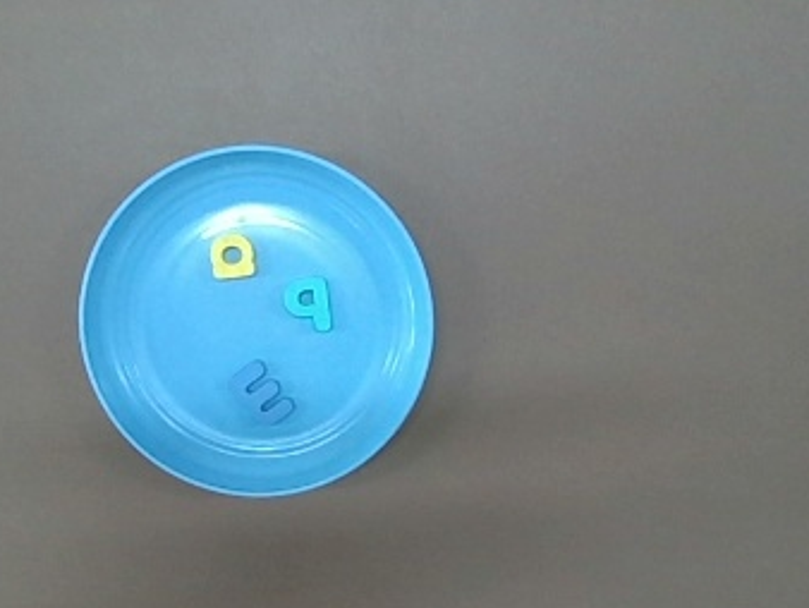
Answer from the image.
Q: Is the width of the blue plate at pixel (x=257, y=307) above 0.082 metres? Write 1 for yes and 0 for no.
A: 1
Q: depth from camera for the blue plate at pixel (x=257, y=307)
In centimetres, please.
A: 54 centimetres.
